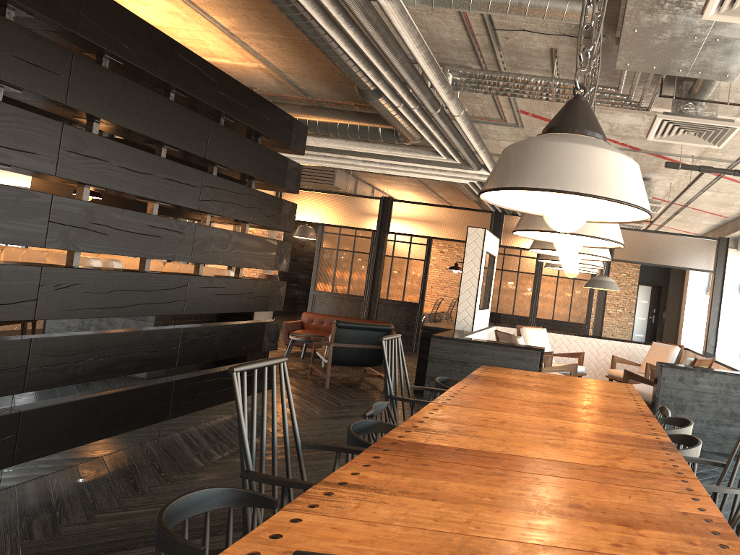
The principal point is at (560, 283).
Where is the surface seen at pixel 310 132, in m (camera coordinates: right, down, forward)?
(-2.60, -1.57, 6.23)

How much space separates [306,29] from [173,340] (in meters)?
2.40

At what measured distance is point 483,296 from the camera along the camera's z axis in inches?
314

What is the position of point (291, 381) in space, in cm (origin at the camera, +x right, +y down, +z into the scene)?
(-317, 116, 709)

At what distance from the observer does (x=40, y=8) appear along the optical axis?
300cm

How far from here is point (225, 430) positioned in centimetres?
478

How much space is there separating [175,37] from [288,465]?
14.5ft

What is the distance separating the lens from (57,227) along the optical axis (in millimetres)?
3253

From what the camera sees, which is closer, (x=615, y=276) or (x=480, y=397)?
(x=480, y=397)

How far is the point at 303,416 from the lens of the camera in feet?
18.1

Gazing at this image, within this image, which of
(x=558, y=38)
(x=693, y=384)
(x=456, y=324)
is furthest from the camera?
(x=456, y=324)

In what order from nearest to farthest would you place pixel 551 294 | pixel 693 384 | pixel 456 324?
pixel 693 384, pixel 456 324, pixel 551 294

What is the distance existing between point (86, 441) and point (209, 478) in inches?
29.5

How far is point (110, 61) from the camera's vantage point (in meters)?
3.61

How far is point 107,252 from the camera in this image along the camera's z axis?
11.9 ft

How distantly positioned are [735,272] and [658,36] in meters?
8.37

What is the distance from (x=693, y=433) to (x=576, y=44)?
13.0ft

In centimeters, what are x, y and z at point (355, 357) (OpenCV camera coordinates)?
(-246, 89, 724)

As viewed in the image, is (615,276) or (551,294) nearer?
(551,294)

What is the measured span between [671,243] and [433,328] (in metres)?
4.76

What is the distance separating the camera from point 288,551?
1.23 m

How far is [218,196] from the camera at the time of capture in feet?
15.2

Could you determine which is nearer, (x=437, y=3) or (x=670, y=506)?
(x=670, y=506)
